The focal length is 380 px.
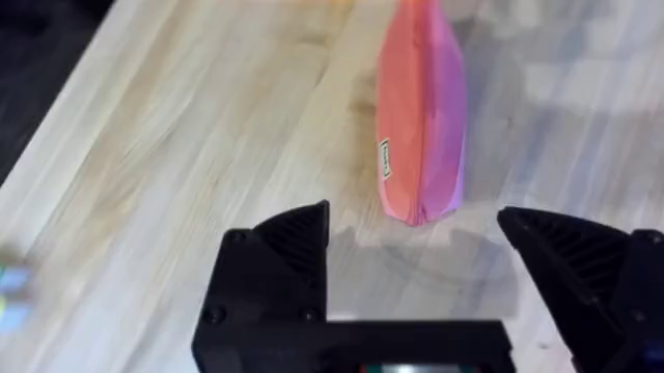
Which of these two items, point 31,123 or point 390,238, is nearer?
point 390,238

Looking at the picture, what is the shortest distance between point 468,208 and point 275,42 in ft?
0.970

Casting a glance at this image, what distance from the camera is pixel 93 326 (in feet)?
1.363

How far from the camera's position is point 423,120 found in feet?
1.048

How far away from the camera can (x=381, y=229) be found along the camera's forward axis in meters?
0.390

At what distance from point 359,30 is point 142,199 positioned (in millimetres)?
322

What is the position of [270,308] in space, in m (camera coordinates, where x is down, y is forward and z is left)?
(0.039, 0.124, 0.019)

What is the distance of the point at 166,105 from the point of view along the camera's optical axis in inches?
18.21

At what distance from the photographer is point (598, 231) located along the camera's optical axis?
0.550 feet

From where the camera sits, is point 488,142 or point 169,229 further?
point 169,229

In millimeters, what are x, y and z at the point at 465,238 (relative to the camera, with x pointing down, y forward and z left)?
(48, 375, -135)

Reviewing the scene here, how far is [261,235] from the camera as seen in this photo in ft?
0.538

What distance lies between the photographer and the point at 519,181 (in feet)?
1.245

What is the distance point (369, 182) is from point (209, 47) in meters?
0.267

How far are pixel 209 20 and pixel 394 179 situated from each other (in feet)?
1.070

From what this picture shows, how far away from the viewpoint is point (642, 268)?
0.142 meters

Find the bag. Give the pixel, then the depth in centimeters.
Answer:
(421, 123), 32.0 centimeters
